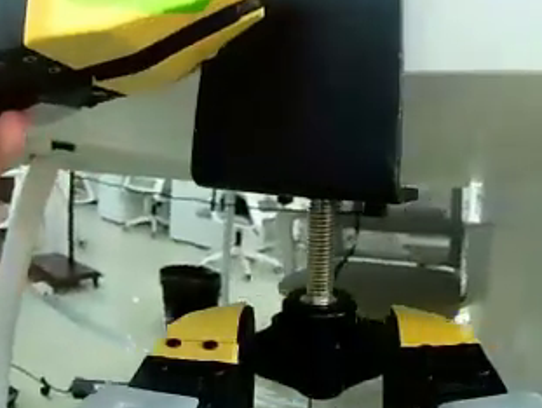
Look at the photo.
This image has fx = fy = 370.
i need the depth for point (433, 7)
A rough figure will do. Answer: Approximately 6 cm
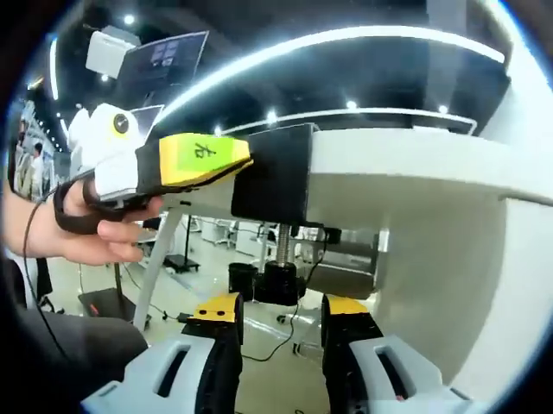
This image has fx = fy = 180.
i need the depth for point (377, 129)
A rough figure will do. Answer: Approximately 7 cm
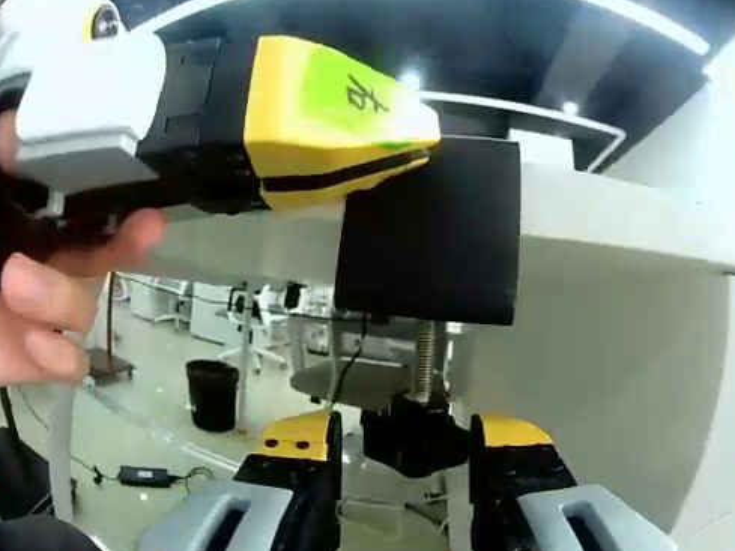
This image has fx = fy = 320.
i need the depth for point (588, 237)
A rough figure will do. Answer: Approximately 8 cm
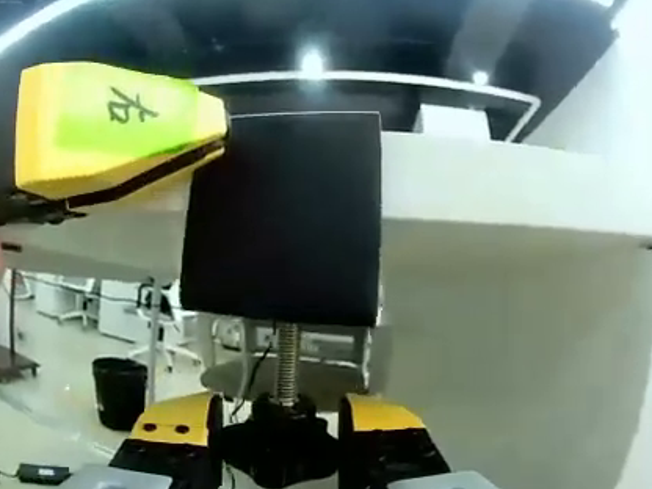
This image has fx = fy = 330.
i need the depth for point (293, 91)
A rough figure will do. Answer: Approximately 328 cm
